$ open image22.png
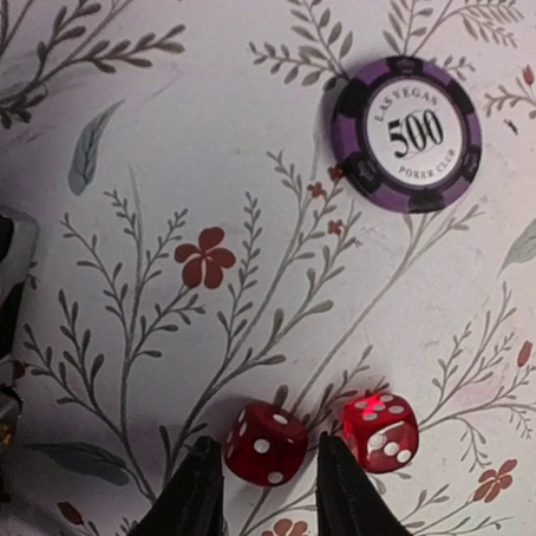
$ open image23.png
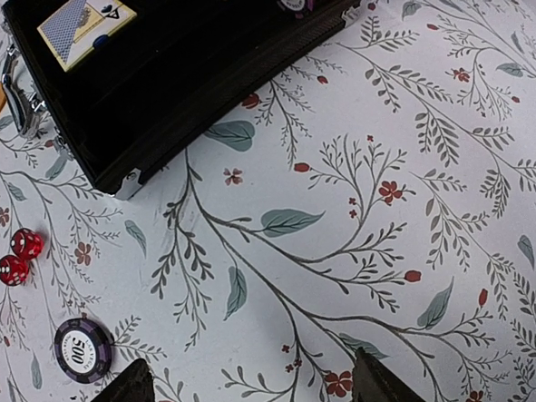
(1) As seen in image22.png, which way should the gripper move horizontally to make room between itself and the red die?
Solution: left
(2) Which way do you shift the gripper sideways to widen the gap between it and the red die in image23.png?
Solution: right
